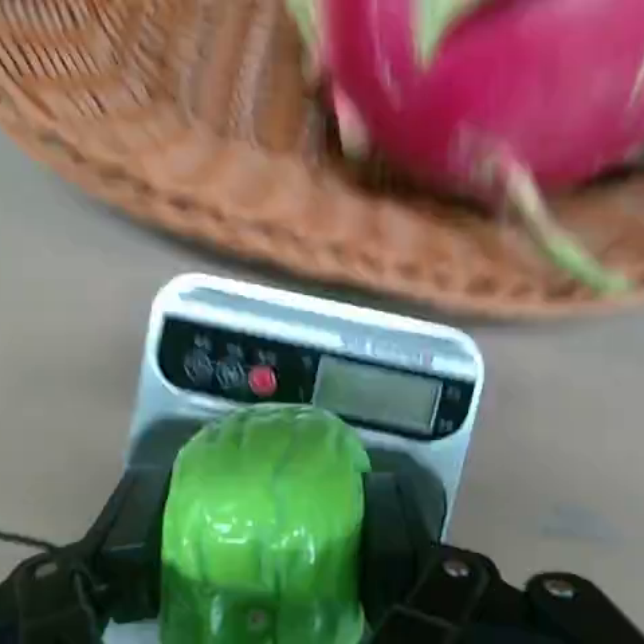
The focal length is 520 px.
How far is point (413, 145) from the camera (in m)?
0.15
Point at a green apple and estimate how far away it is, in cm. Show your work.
Location: (263, 515)
Edge pixels: (163, 522), (363, 526)
Size in pixels = √((363 − 163)² + (526 − 522)²) = 200 px
Physical size ≈ 4.3 cm
Depth = focal length × physical size / size in pixels = 520 × 4.3 / 200 = 11.2 cm
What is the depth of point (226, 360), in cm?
22.7
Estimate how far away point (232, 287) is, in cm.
22.8
